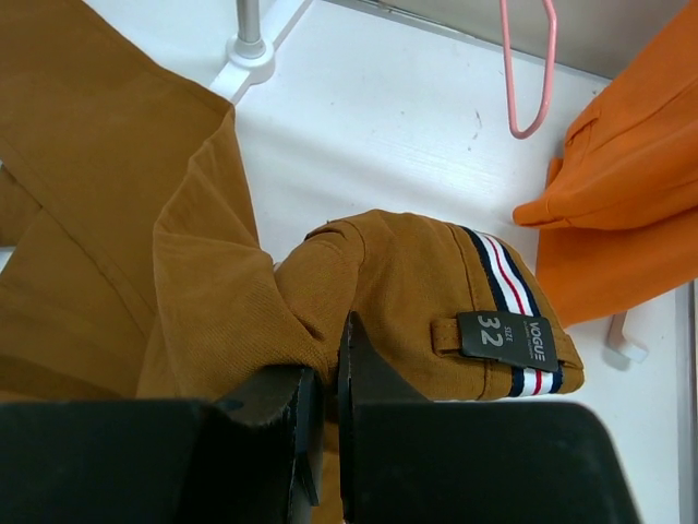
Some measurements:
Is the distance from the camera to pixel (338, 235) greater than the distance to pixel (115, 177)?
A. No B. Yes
A
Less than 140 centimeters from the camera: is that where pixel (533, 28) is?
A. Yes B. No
A
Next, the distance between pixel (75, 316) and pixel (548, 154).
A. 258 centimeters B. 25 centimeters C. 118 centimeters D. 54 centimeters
D
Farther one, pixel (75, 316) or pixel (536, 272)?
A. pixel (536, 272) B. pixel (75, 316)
A
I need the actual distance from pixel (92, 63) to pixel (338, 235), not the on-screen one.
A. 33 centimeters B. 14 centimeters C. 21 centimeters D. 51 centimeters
D
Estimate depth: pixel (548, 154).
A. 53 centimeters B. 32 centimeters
A
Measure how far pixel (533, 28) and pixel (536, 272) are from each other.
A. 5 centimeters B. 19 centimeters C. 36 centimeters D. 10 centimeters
C
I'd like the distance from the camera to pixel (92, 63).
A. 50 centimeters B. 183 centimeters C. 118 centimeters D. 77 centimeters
A
